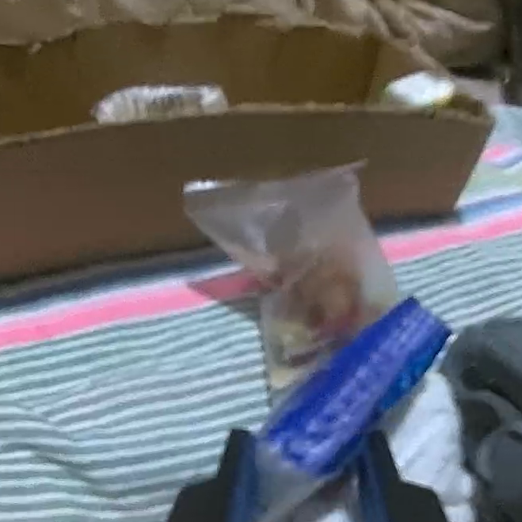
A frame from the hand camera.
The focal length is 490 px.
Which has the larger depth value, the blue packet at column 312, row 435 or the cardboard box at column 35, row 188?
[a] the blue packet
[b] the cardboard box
[b] the cardboard box
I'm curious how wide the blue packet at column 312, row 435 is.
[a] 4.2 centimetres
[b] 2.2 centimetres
[b] 2.2 centimetres
